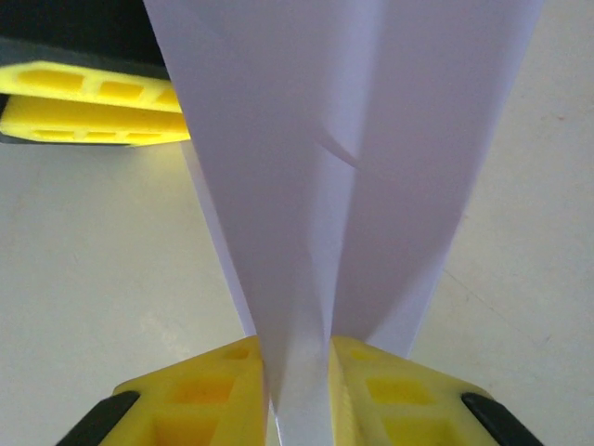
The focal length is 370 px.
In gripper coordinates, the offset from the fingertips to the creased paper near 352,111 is 1.5 centimeters right, 5.3 centimeters up and 4.2 centimeters forward.
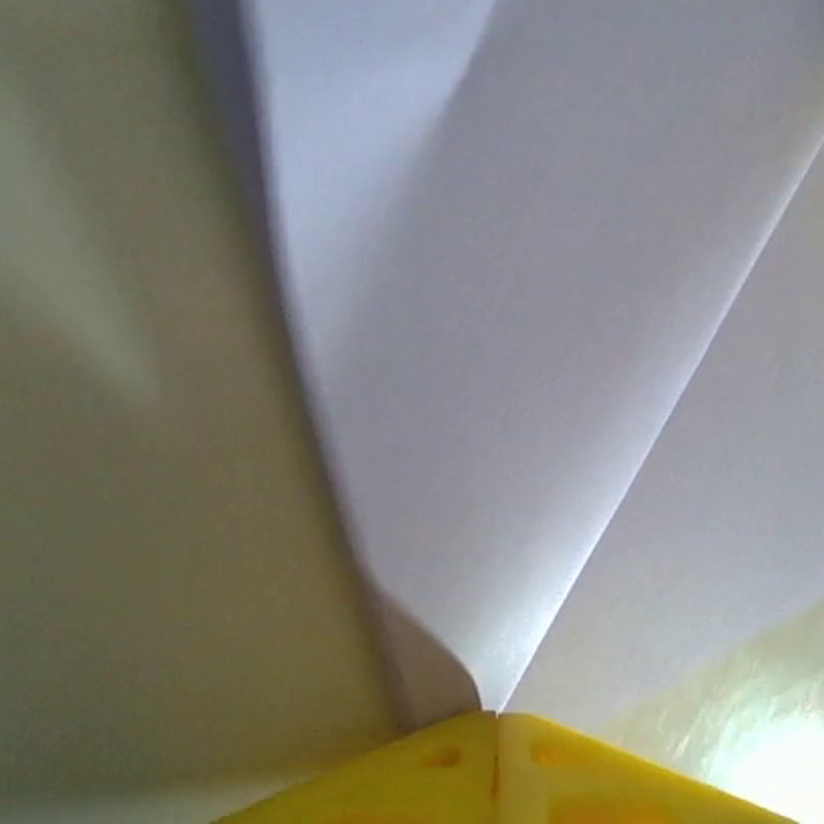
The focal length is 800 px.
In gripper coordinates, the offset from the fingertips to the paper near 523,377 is 0.3 centimeters right, 4.4 centimeters up and 0.8 centimeters forward.
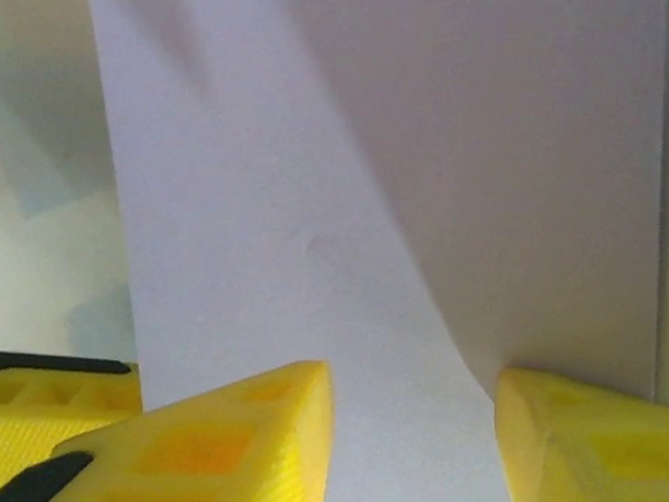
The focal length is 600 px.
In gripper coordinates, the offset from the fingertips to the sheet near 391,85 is 0.5 centimeters left, 4.6 centimeters up and 1.3 centimeters forward.
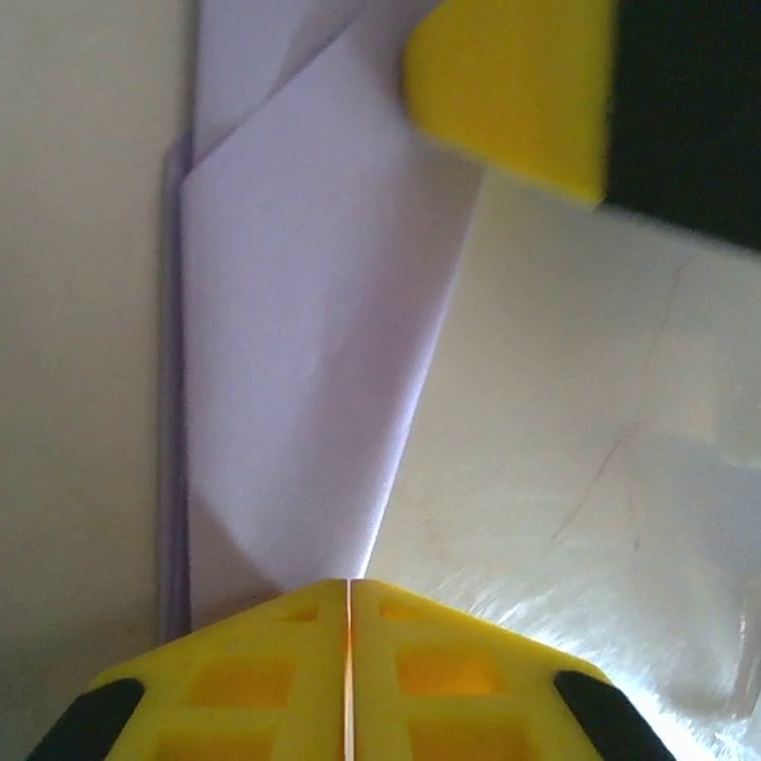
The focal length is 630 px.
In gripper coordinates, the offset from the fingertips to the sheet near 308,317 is 0.6 centimeters left, 3.9 centimeters up and 2.2 centimeters forward.
